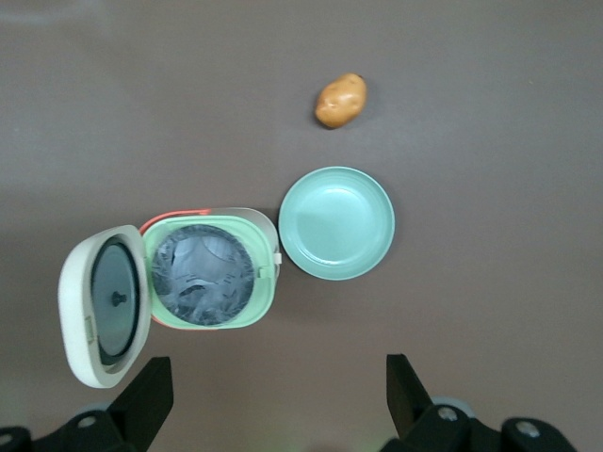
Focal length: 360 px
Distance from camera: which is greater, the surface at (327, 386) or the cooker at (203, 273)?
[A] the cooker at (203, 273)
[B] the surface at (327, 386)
B
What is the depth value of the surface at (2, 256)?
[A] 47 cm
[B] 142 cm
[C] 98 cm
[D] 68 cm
D
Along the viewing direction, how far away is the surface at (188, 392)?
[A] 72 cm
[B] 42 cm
A
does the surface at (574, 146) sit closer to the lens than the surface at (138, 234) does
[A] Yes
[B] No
B
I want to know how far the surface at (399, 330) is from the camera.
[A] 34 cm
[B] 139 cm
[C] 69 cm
C
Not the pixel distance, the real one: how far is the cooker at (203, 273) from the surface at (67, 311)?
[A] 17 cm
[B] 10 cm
A
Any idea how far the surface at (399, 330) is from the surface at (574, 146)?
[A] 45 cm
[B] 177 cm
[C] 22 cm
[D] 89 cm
A
